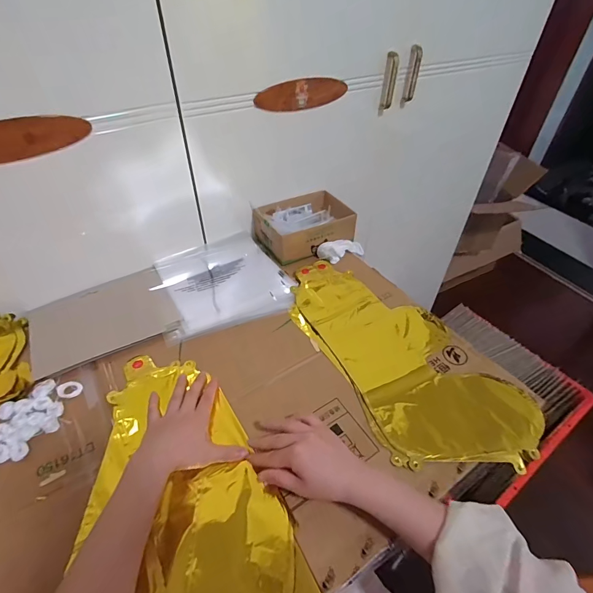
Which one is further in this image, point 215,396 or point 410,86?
point 410,86

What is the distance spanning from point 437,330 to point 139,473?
0.482 m

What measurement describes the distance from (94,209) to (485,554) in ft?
2.307

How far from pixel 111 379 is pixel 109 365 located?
26mm

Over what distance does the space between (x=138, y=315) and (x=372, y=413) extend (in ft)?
1.465

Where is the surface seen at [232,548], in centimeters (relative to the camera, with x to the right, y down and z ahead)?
(-6.7, 26.7, 37.7)

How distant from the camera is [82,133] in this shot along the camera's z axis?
50.7 centimetres

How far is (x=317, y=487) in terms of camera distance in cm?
38.0

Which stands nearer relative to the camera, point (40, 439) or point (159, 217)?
point (40, 439)

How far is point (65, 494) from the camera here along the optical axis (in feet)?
1.349

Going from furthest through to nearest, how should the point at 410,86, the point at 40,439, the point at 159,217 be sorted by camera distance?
the point at 410,86, the point at 159,217, the point at 40,439

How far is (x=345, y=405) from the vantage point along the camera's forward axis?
50.2 cm

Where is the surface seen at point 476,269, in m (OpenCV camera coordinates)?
(1.014, -0.154, 2.010)

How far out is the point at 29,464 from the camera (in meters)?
0.435

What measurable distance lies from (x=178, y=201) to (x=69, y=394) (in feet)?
1.213

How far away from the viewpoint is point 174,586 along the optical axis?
0.354 m

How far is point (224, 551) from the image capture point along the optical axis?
37.5cm

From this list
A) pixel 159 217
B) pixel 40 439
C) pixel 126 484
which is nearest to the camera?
pixel 126 484

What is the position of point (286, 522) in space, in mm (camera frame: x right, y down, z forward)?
(-11, 250, 395)

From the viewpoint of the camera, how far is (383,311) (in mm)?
621

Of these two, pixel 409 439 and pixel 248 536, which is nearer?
pixel 248 536

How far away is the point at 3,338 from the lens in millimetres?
571

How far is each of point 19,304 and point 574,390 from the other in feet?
3.824
